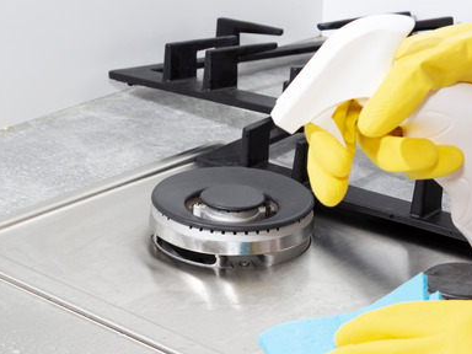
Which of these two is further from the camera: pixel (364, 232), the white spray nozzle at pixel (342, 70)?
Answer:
pixel (364, 232)
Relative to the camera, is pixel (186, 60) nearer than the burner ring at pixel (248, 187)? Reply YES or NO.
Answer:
NO
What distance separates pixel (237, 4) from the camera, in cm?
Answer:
~176.4 cm
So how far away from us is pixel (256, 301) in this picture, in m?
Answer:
~1.169 m
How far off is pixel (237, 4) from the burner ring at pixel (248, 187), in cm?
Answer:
~54.9 cm
